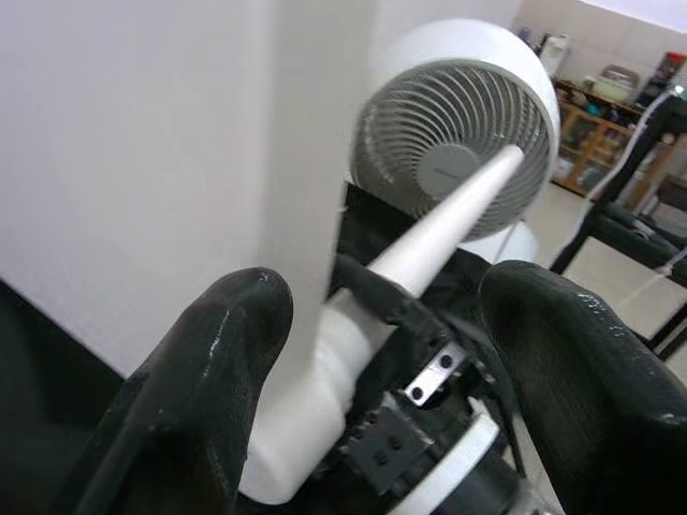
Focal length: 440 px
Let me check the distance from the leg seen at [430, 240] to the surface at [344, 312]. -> The actual distance between the leg seen at [430, 240] and the surface at [344, 312] is close to 10.2cm.
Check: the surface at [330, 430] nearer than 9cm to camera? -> no
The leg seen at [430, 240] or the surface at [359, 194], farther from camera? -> Looking at the leg seen at [430, 240] and the surface at [359, 194], the one further back is the surface at [359, 194].
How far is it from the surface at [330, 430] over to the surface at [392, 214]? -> A straight line from the surface at [330, 430] to the surface at [392, 214] would be 38.1cm long.
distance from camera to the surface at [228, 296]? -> In this image, the depth of the surface at [228, 296] is roughly 7.9cm.
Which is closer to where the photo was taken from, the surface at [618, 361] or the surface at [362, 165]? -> Checking the surface at [618, 361] against the surface at [362, 165], the one with less depth is the surface at [618, 361].
